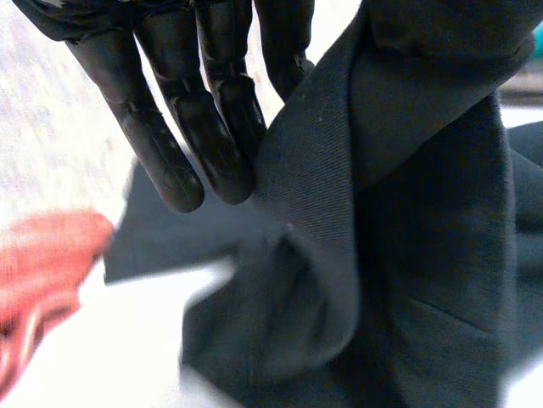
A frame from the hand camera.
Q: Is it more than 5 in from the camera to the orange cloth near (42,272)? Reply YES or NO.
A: YES
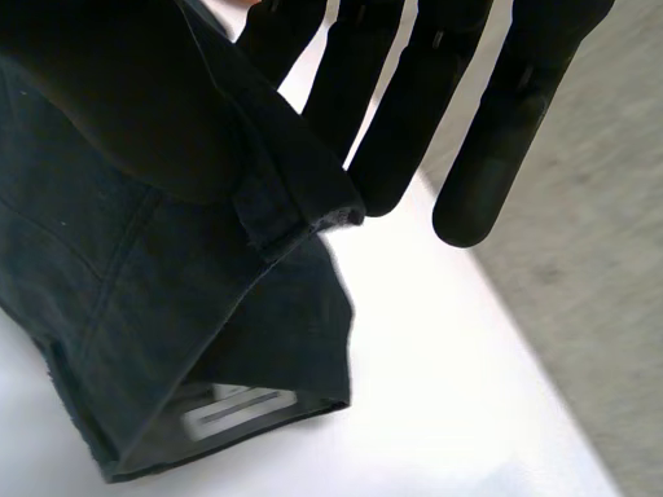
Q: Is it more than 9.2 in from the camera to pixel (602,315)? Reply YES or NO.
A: YES
